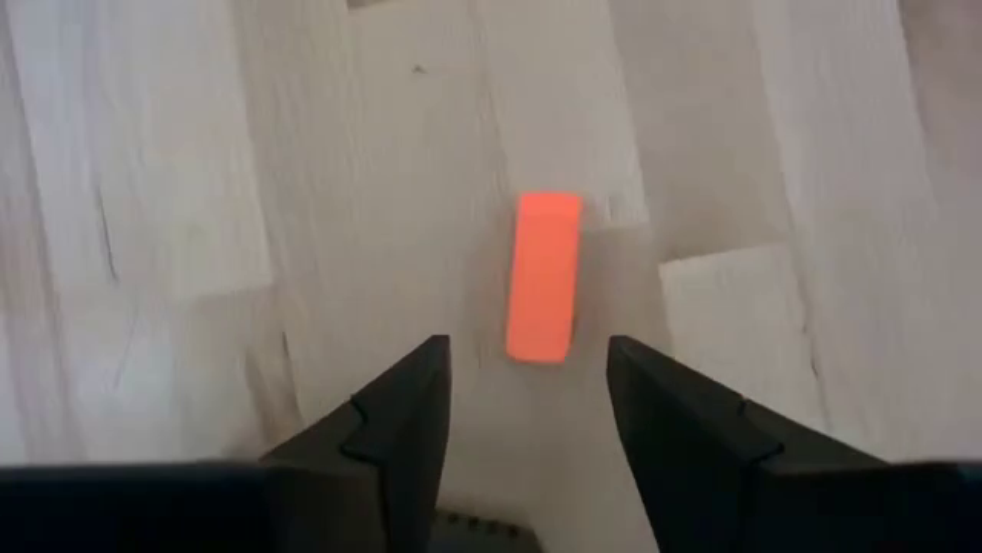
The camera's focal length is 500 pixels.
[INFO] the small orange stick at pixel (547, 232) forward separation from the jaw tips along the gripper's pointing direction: 71 millimetres.
